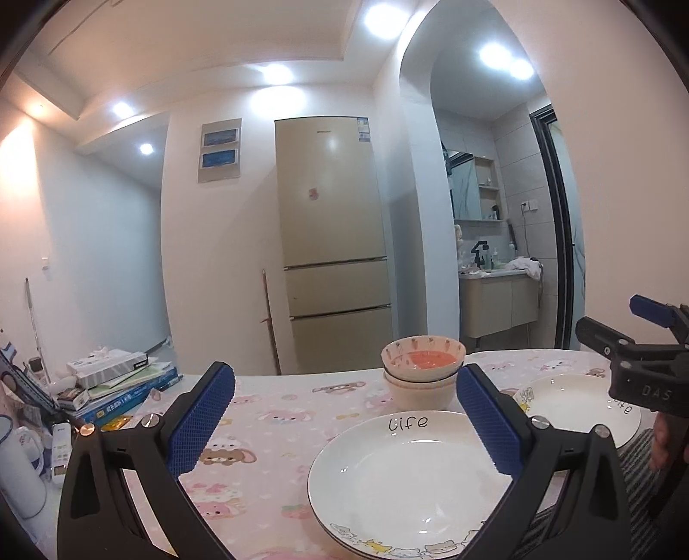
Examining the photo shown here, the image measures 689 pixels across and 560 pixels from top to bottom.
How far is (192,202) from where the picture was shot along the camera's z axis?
1583 mm

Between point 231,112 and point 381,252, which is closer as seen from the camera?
point 381,252

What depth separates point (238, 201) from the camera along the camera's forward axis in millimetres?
1645

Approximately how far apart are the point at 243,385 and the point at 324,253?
87.3cm

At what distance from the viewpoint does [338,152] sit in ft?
4.13

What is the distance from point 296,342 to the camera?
4.212ft

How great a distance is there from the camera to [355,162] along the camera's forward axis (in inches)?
50.31

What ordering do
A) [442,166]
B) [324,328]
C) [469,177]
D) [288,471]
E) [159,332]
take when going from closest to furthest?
[288,471]
[324,328]
[442,166]
[469,177]
[159,332]

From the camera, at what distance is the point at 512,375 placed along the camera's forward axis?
404mm

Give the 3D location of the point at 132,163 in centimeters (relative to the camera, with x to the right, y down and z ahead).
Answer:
(-243.9, -144.0, 208.2)

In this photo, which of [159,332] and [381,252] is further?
[159,332]

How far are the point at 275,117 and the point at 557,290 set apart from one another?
8.451 feet

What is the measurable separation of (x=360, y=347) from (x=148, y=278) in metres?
3.25

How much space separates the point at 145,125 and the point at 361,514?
9.048 ft

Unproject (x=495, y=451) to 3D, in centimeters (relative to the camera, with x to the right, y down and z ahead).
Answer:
(5.1, 5.4, 6.5)

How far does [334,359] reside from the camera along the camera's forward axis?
1323 millimetres

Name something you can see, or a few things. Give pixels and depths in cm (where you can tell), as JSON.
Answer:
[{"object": "pink cartoon cloth", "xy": [280, 413], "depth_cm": 38.5}, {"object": "white cup", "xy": [17, 469]}, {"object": "fridge", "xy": [331, 241], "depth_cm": 128.4}]

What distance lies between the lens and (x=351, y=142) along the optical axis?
4.154ft
